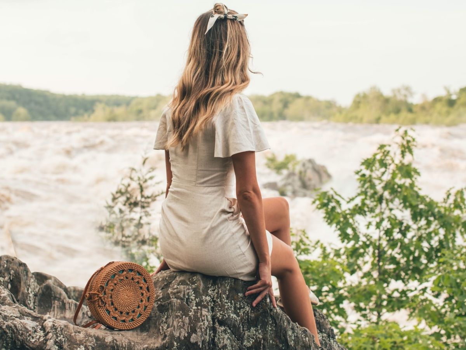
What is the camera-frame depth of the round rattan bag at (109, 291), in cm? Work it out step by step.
Edge pixels: (80, 298), (155, 297)
True span parallel to the image plane ≈ 23.5 cm
Span in pixels = √((155 − 80)² + (298 − 297)²) = 75 px
Focal length ≈ 500 px
Depth = focal length × true span ÷ span in pixels = 500 × 23.5 ÷ 75 = 156.7 cm
